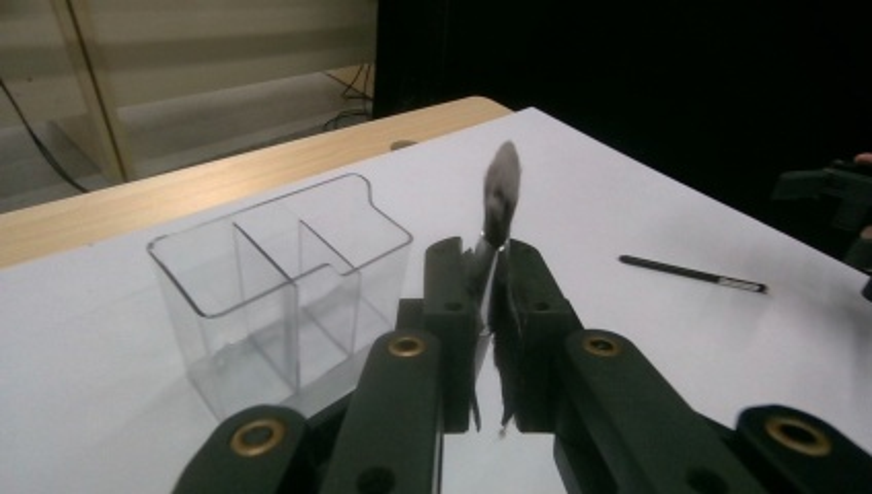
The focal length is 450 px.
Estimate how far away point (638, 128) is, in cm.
107.3
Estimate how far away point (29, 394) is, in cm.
24.3
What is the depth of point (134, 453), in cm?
23.1
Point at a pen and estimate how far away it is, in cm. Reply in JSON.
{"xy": [722, 280], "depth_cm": 44.2}
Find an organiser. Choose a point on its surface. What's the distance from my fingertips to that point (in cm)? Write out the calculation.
Where the fingertips would meet: pixel (475, 276), depth ≈ 11.4 cm
Organiser: pixel (280, 274), depth ≈ 21.8 cm
Forward = object depth - fingertip depth = 21.8 - 11.4 = 10.4 cm
Right of the fingertips ≈ -8.6 cm
Down from the fingertips ≈ 0.6 cm
Straight-line distance = √(forward² + right² + down²) = √(10.4² + (-8.6)² + 0.6²) = 13.5 cm
